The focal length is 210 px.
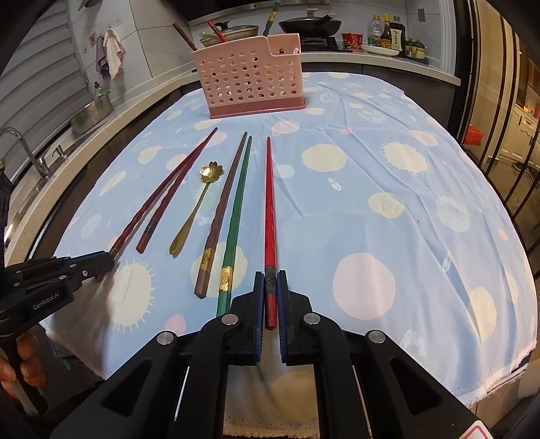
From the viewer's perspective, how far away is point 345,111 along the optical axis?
304 millimetres

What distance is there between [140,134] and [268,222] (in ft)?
1.510

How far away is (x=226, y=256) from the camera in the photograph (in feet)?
0.521

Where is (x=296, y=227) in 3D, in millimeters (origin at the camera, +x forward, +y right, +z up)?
(169, 20, 0)

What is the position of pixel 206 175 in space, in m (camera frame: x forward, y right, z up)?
(0.222, -0.073, 0.057)

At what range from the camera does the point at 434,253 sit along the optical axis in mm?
131

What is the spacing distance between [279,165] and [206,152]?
0.117 m

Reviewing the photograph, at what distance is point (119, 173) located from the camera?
0.298m

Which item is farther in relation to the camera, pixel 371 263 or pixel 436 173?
pixel 436 173

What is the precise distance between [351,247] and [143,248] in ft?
0.615

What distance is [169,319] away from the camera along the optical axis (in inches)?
5.17

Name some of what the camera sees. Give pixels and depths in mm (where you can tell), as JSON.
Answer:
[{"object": "pink perforated utensil holder", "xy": [251, 79], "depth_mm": 290}, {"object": "bright red chopstick", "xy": [269, 202], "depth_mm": 188}, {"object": "sink", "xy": [91, 116]}]

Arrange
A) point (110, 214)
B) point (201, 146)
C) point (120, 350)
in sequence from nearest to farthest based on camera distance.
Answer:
point (120, 350) < point (110, 214) < point (201, 146)

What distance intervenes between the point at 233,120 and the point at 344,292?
1.066 ft

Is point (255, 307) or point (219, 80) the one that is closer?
point (255, 307)

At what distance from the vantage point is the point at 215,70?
0.915ft

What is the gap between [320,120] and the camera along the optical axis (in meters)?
0.287

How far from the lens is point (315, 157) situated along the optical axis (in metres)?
0.225
